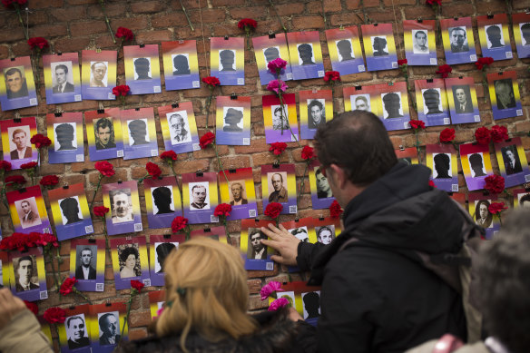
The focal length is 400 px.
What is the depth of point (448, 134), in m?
2.465
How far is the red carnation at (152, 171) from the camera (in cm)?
225.6
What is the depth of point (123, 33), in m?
2.324
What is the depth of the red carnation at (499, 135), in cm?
249.2
